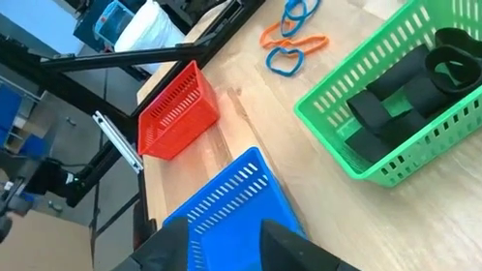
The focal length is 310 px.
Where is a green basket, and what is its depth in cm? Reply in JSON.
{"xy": [424, 15], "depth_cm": 26.8}
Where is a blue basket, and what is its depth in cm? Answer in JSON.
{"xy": [241, 198], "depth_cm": 36.9}
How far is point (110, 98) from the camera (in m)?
3.650
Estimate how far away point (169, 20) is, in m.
2.154
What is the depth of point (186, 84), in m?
0.556
